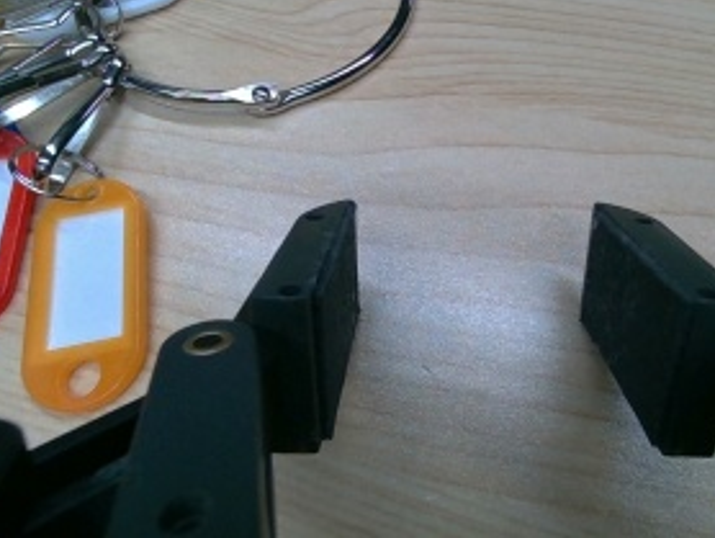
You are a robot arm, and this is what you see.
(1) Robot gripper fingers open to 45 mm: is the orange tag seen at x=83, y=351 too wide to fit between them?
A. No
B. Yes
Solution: A.
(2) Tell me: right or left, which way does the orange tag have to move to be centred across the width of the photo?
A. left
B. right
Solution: B.
